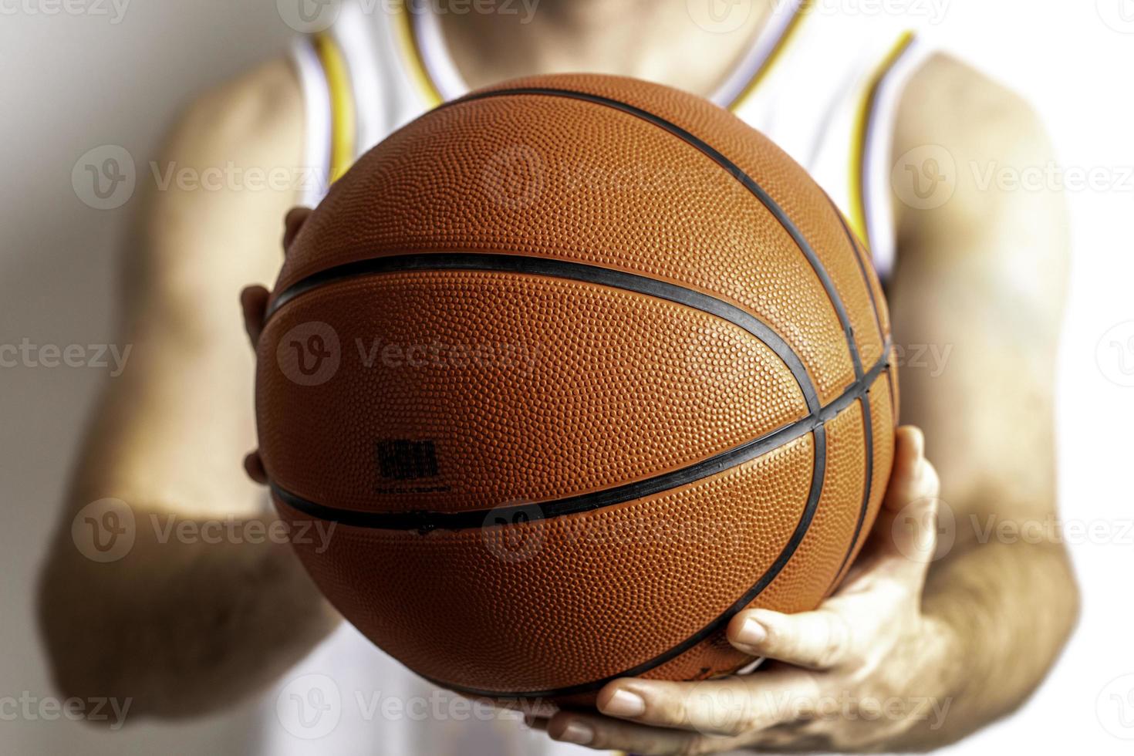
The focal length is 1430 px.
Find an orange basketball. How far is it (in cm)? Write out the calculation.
Location: (574, 388)
Endpoints: (270, 474), (882, 302)
Apparent size = sqrt((882 - 270)^2 + (474 - 302)^2) = 636 px
Physical size: about 23.8 cm
Distance from the camera = focal length * physical size / apparent size = 1430 * 23.8 / 636 = 53.5 cm
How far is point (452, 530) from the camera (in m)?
0.53
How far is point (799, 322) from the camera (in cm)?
54.0
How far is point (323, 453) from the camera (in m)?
0.54
